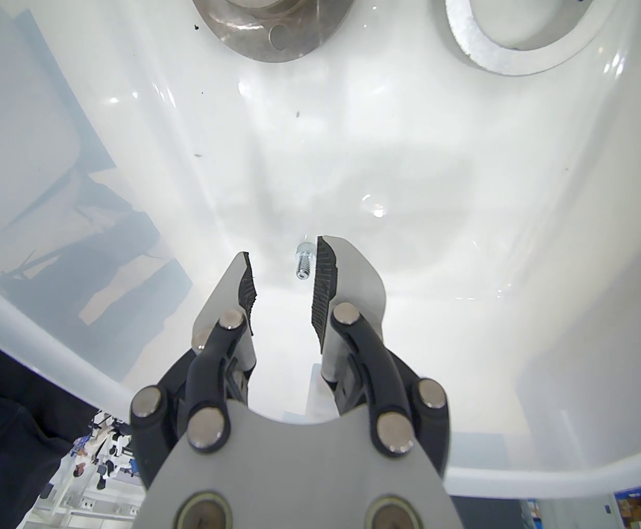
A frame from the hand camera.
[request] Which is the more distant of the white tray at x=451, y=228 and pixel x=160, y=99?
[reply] Farther: the white tray at x=451, y=228
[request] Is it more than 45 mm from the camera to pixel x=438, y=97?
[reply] Yep.
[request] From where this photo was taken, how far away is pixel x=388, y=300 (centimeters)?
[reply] Roughly 18.2 cm from the viewpoint.
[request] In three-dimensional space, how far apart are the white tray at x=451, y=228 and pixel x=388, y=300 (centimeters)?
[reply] Roughly 7.1 cm in a straight line.
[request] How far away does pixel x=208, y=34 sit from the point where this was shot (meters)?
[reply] Its depth is about 0.082 m.
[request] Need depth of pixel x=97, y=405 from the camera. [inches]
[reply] Depth: 3.1 in.
